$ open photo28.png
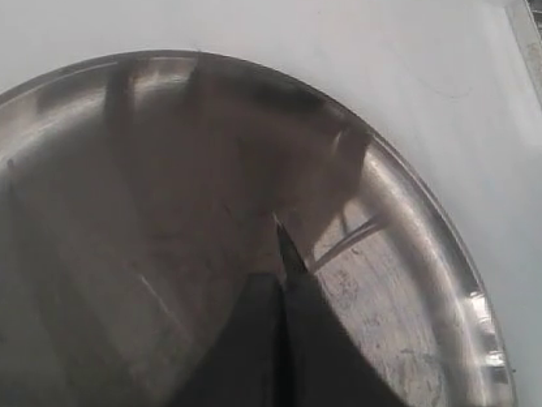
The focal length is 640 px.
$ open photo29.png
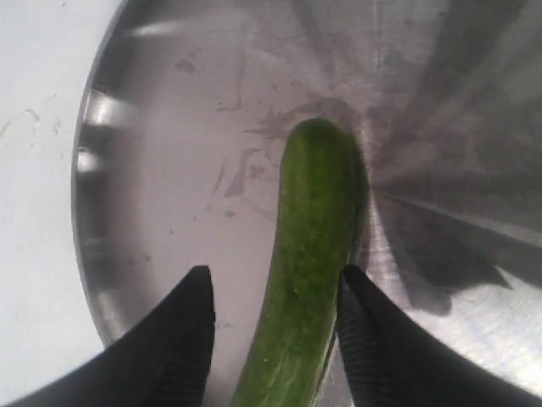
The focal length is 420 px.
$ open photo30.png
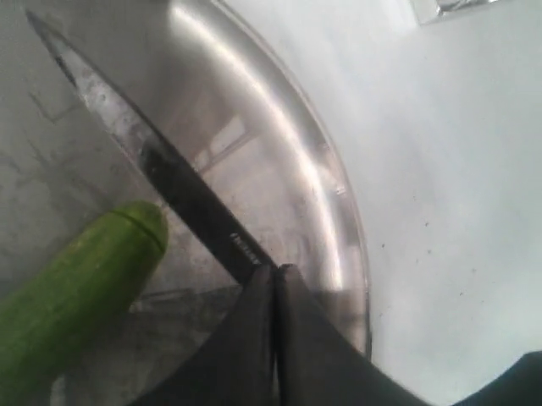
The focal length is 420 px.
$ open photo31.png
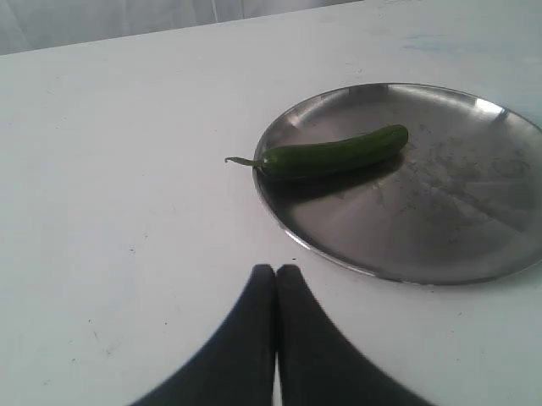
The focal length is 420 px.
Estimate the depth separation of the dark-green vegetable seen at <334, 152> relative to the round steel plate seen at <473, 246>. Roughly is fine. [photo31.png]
6 centimetres
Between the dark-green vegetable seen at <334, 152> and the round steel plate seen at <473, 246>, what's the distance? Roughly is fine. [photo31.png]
13 centimetres
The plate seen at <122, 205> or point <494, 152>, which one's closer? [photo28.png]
the plate seen at <122, 205>
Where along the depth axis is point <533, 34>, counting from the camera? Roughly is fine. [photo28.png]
41 centimetres
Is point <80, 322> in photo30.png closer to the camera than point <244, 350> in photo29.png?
yes
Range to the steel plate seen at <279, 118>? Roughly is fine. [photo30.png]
19 centimetres
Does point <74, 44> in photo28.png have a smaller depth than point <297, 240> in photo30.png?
no
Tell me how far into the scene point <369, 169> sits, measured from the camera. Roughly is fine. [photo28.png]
29 centimetres
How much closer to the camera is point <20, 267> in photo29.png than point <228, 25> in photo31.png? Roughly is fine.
48 centimetres
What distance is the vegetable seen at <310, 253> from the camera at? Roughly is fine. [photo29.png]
13 centimetres
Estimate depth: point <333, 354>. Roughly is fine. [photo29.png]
15 centimetres
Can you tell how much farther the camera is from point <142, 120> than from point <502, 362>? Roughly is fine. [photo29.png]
5 centimetres
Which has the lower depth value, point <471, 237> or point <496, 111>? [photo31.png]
point <471, 237>
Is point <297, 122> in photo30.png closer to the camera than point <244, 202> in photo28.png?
yes
